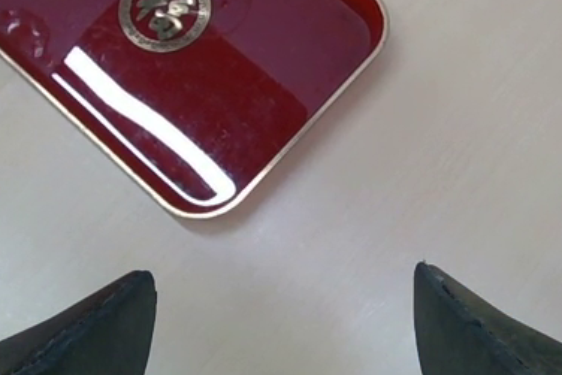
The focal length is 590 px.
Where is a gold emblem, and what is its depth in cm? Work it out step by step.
Position in the image: (166, 6)
Opposite edges: (118, 10), (210, 10)
Size in pixels = 210 - 118 = 92 px
True size ≈ 5.5 cm
Depth = focal length * true size / size in pixels = 590 * 5.5 / 92 = 35.3 cm
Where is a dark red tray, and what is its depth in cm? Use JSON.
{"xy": [199, 118], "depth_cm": 33.6}
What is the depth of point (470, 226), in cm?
32.3
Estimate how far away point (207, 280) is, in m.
0.320
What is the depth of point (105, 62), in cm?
34.5
